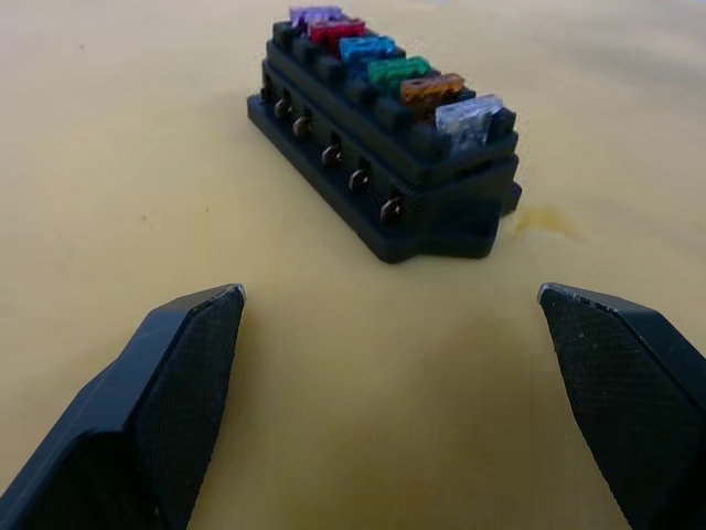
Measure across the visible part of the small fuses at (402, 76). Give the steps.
True size ≈ 1.9 cm
Opposite edges: (369, 80), (432, 73)
Size in the image = √((432 - 369)² + (80 - 73)²) = 63 px
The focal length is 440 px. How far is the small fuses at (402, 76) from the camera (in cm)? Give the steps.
Distance = focal length × true size / size in the image = 440 × 1.9 / 63 = 13.3 cm
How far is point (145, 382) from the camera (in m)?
0.060
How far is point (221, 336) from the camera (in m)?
0.085
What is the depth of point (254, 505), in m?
0.078
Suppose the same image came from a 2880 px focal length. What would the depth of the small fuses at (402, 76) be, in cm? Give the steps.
Distance = focal length × true size / size in the image = 2880 × 1.9 / 63 = 86.9 cm
